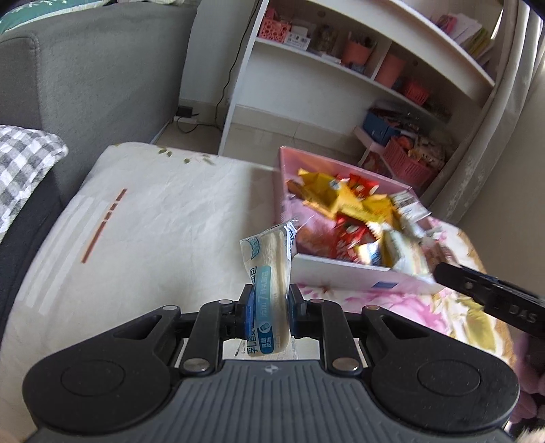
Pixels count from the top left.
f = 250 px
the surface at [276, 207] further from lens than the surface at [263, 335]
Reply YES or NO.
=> YES
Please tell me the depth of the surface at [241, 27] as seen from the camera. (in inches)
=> 29.6
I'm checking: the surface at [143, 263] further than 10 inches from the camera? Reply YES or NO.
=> NO
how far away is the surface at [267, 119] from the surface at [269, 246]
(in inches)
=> 43.7
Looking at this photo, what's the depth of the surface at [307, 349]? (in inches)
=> 8.3
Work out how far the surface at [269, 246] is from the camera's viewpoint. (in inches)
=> 5.9
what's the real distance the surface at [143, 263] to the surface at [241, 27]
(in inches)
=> 38.9
